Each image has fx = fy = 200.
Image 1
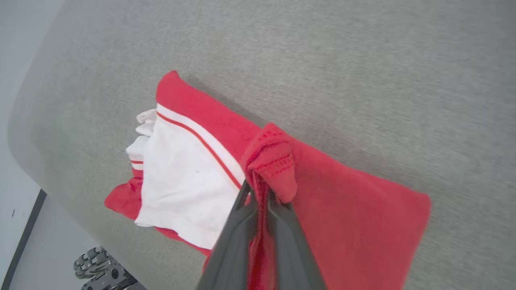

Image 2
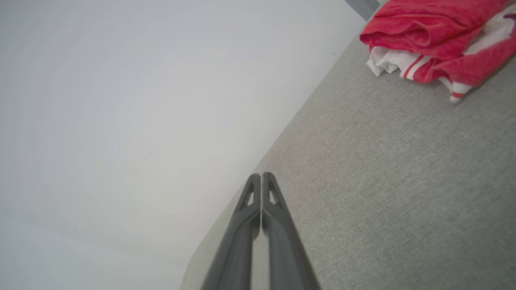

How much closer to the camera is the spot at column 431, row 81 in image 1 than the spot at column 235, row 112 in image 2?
45 centimeters

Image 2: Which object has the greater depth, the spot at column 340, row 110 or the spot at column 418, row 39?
the spot at column 340, row 110

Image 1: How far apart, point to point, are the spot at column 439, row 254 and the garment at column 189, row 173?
~22 centimeters

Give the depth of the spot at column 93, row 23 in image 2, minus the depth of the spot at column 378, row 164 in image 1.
31 centimeters

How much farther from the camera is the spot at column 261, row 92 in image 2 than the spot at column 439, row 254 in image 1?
45 centimeters

